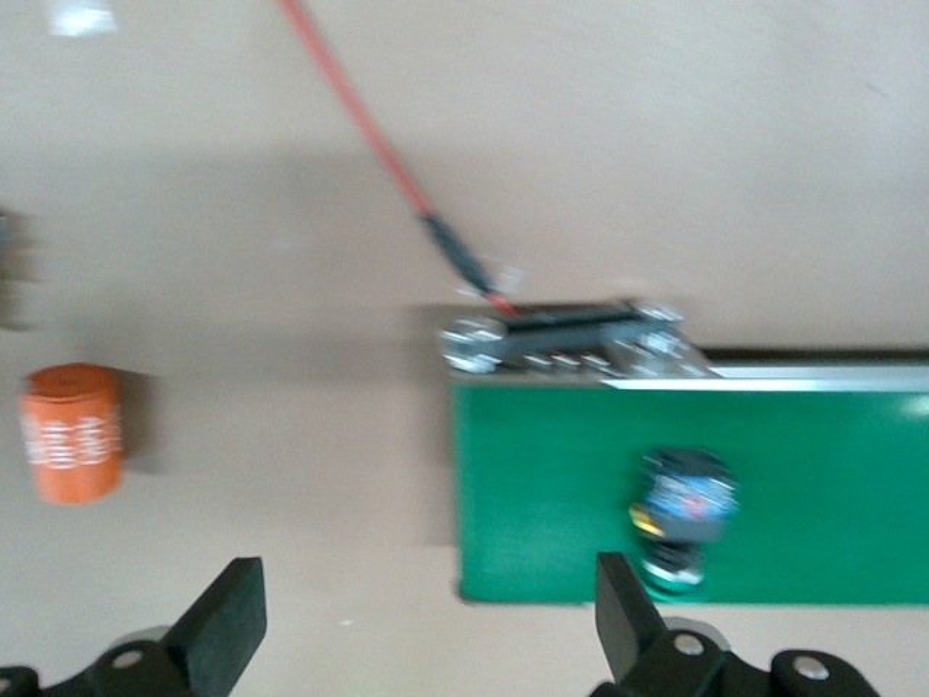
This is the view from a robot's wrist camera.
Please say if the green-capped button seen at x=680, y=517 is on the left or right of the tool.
right
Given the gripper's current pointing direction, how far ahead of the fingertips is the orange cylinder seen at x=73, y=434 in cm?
17.1 cm
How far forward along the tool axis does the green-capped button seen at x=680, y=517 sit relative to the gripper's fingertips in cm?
13.4 cm
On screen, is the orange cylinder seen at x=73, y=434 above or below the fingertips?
above
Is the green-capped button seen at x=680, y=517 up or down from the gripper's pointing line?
down
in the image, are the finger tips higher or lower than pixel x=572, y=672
higher
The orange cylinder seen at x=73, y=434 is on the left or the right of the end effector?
left
